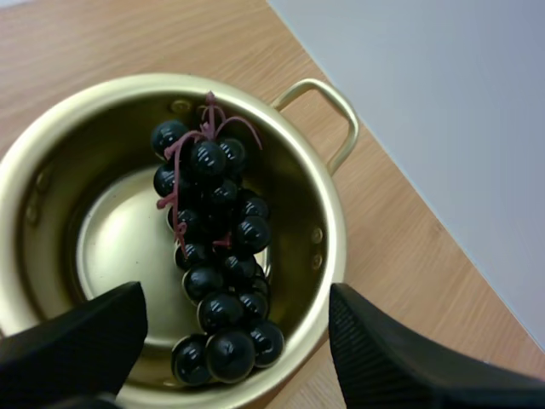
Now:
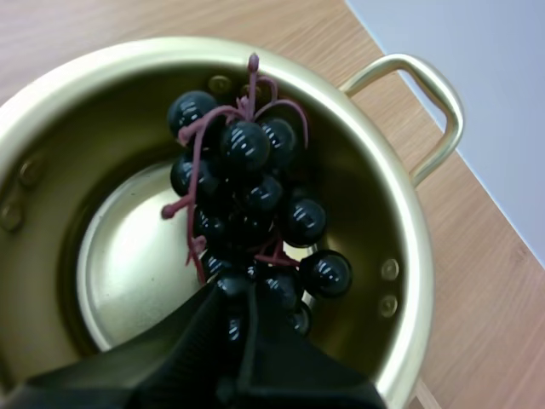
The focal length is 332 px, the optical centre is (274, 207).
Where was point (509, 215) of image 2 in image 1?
[427, 199]
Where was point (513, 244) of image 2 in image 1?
[430, 222]
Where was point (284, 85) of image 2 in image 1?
[231, 106]
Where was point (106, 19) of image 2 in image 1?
[87, 50]
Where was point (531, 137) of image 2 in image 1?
[445, 136]
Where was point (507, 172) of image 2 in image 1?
[425, 165]
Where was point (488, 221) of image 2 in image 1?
[410, 204]
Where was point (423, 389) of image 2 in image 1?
hidden
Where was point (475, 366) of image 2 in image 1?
[400, 318]
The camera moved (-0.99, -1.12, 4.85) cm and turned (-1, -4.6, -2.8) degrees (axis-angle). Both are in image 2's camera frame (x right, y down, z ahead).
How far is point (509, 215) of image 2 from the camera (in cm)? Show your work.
In image 1: (427, 199)
Lens distortion: small
Corrected for the turn = (427, 199) rotated by (1, 4.6, 2.8) degrees = (461, 201)
Disparity in x = 461 - 509 = -48 px
Pixels from centre = 461 - 274 = 187 px
Depth = (focal length * move right - pixels from centre * move ahead) / disparity = (332 * (-0.99) - 187 * 4.85) / (-48) = (-328.68 - 906.95) / (-48) = -1235.63 / (-48) = 25.7 cm
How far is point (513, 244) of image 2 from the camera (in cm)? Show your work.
In image 1: (430, 222)
Lens distortion: small
Corrected for the turn = (430, 222) rotated by (1, 4.6, 2.8) degrees = (463, 225)
Disparity in x = 463 - 513 = -50 px
Pixels from centre = 463 - 274 = 189 px
Depth = (focal length * move right - pixels from centre * move ahead) / disparity = (332 * (-0.99) - 189 * 4.85) / (-50) = (-328.68 - 916.65) / (-50) = -1245.33 / (-50) = 24.9 cm
